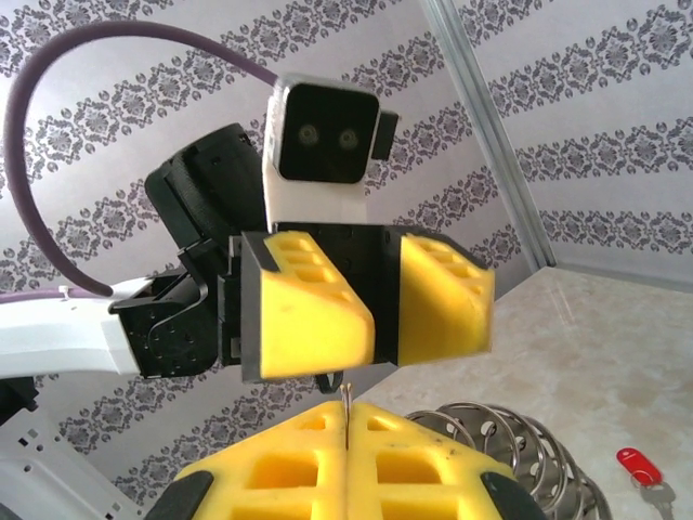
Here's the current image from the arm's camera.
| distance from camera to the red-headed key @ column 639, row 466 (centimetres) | 41.4 |
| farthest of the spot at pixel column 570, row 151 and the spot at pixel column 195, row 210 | spot at pixel column 570, row 151 |
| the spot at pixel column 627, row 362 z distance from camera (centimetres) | 54.3 |
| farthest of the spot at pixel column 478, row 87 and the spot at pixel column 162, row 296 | spot at pixel column 478, row 87 |
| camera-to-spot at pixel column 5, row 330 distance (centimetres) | 29.9 |
